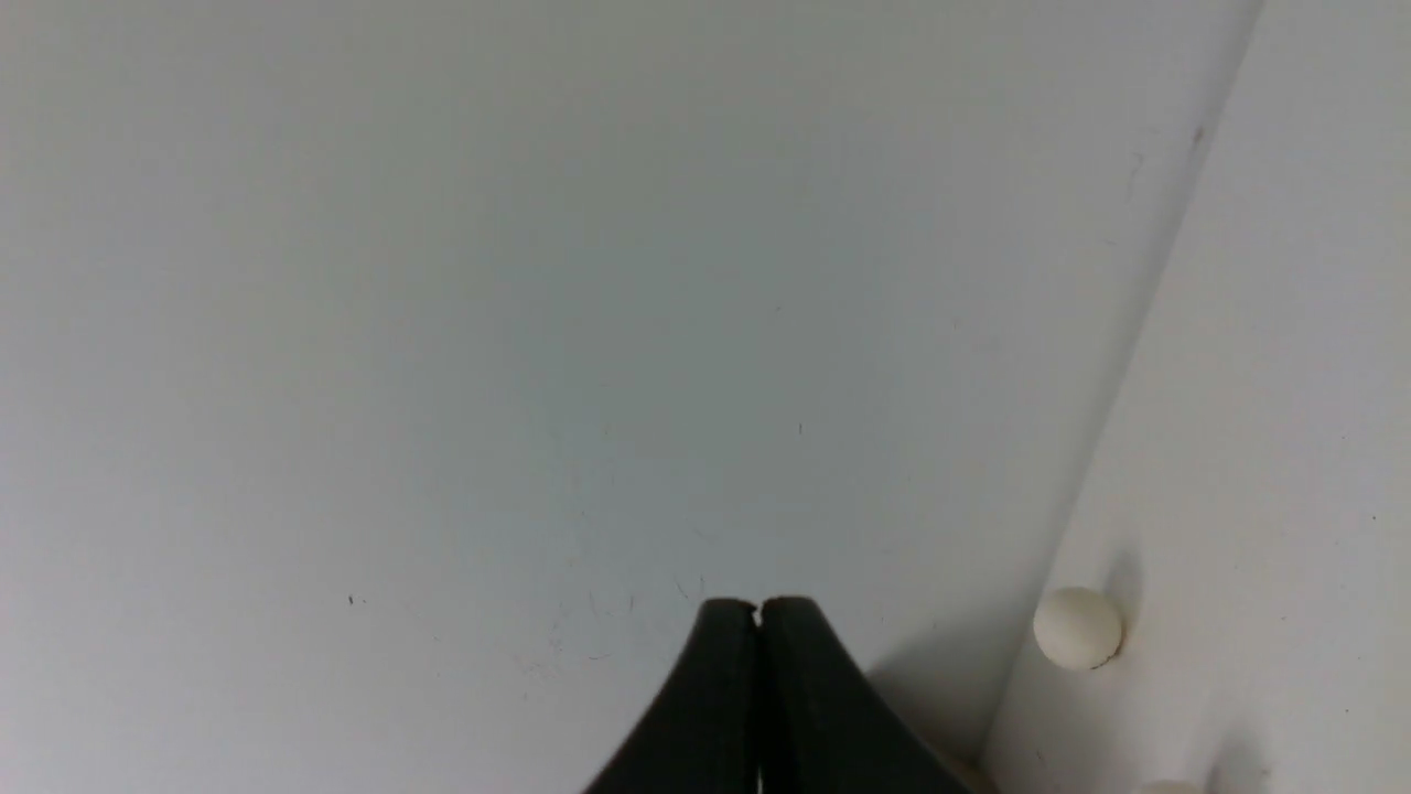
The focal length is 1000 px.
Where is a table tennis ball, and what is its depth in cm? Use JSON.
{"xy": [1075, 619], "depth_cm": 48.7}
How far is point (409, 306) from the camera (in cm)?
53.6
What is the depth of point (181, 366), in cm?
53.5
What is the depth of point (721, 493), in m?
0.581
